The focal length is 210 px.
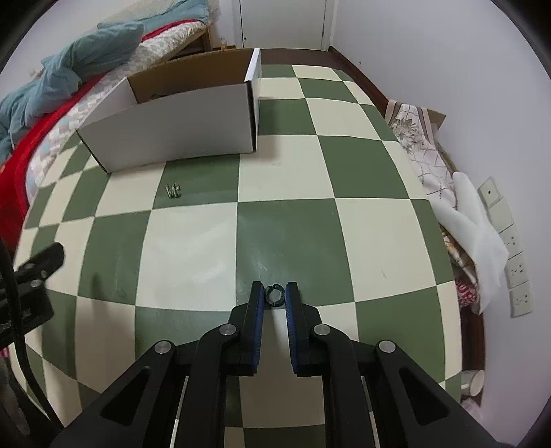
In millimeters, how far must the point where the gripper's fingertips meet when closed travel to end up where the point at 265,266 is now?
19

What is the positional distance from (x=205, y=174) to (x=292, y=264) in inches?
4.25

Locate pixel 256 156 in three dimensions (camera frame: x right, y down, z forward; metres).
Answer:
(-0.016, -0.070, 0.183)

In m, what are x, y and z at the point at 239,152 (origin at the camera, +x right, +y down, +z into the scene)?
(-0.032, -0.074, 0.183)

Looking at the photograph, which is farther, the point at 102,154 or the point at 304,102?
the point at 304,102

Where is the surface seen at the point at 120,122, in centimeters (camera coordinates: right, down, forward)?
(-13.4, -9.7, 13.0)

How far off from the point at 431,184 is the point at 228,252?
582mm

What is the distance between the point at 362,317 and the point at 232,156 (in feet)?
0.56

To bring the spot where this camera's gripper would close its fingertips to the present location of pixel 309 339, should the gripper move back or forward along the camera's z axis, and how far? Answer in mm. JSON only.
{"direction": "back", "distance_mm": 58}

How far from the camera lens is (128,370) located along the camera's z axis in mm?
45

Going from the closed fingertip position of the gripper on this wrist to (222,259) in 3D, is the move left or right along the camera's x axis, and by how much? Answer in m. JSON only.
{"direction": "left", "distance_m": 0.036}

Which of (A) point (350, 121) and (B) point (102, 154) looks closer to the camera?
(B) point (102, 154)

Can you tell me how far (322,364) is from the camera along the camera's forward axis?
0.200 ft

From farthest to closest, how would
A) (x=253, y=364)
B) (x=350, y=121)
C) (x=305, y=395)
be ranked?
(x=350, y=121) → (x=305, y=395) → (x=253, y=364)

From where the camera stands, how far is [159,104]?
12.4 cm

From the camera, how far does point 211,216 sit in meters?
0.15

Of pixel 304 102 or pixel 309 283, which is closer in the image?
pixel 309 283

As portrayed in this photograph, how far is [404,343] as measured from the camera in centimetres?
11.2

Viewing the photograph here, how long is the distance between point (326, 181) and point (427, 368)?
0.17 metres

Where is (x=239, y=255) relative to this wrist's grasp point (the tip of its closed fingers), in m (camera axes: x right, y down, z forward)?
(-0.024, -0.022, 0.013)

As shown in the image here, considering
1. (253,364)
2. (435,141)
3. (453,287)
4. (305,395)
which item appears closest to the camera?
(253,364)

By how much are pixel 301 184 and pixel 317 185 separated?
0.01 m

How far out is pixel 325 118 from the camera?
213 mm

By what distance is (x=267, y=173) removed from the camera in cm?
17.4

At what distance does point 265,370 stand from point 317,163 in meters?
0.17

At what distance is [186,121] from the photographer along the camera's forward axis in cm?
14.5

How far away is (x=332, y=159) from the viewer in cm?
18.2
